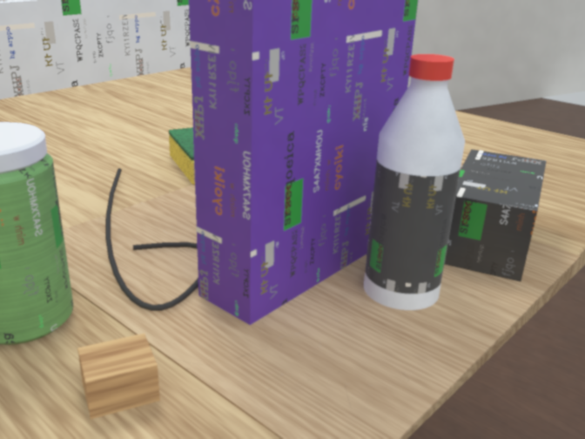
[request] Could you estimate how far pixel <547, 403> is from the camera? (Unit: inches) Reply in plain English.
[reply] I'd estimate 65 in.
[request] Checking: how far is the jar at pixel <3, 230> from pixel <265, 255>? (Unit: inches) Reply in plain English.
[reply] I get 7 in.
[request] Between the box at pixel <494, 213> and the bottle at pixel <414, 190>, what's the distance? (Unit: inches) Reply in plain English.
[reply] Approximately 4 in.
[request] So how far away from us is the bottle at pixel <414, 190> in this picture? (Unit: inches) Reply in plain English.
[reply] Estimated at 17 in.
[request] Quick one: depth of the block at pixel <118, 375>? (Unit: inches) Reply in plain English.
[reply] The camera is 14 in from the block at pixel <118, 375>.
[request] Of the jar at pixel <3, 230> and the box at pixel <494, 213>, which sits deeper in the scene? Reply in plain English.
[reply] The box, I'd say.
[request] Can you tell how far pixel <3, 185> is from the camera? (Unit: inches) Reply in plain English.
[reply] That's 15 in.
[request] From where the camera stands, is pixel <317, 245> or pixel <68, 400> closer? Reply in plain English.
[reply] Pixel <68, 400> is in front.
